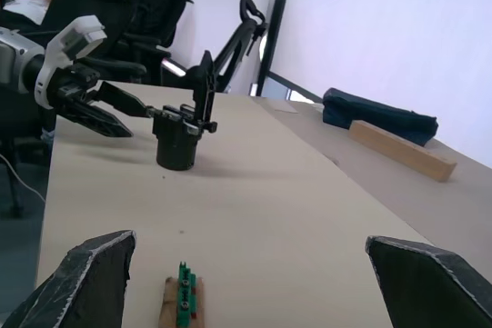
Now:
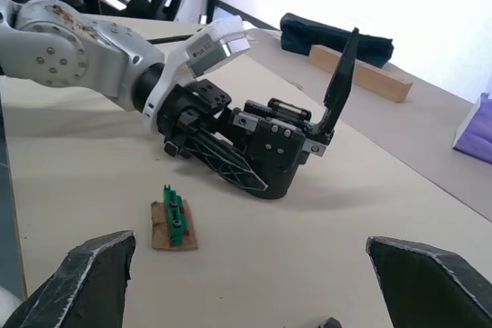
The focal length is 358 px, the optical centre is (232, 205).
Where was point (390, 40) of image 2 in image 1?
[434, 118]
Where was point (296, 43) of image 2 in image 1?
[337, 117]
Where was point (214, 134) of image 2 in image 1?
moved
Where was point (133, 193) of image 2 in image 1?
[150, 266]
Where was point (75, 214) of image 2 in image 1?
hidden
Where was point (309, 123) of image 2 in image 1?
moved
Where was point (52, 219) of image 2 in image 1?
hidden
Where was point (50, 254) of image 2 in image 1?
hidden
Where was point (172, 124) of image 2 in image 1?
moved
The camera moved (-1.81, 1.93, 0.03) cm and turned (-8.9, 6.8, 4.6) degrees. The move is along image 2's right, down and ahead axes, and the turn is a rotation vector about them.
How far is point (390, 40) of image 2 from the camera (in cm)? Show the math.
Match in image 1: (434, 118)
Lens distortion: small
Without the rotation = (434, 118) rotated by (8.9, -6.8, -4.6) degrees = (381, 49)
Disparity in x = 381 - 390 = -9 px, too small to triangulate
Depth by eye ~ 71.0 cm
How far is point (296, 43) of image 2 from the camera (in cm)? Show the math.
Match in image 1: (337, 117)
Lens distortion: small
Without the rotation = (337, 117) rotated by (8.9, -6.8, -4.6) degrees = (287, 52)
Disparity in x = 287 - 296 = -9 px, too small to triangulate
Depth by eye ~ 71.7 cm
